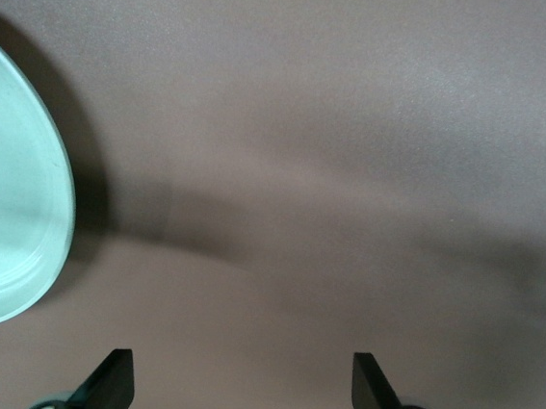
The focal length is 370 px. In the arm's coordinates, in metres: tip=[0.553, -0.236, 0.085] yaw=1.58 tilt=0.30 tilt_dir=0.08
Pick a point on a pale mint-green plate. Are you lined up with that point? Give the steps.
Pale mint-green plate: at (14, 182)
Where the gripper would land: (247, 274)
Gap right in the image ≈ -0.133 m
Gap up in the image ≈ 0.068 m
Image right, in the arm's axes = (cos(yaw), sin(yaw)) = (cos(1.58), sin(1.58)) = (-0.009, 1.000)
Image up, in the arm's axes = (-sin(yaw), cos(yaw)) = (-1.000, -0.009)
Move = gap right · image right + gap up · image up = -0.133 · (-0.009, 1.000) + 0.068 · (-1.000, -0.009) = (-0.067, -0.134) m
New position = tip + move = (0.553, -0.236) + (-0.067, -0.134) = (0.486, -0.370) m
Length of the move = √((-0.067)² + (-0.134)²) = 0.150 m
Lined up (within 0.02 m)? 0.150 ≥ 0.02, so no
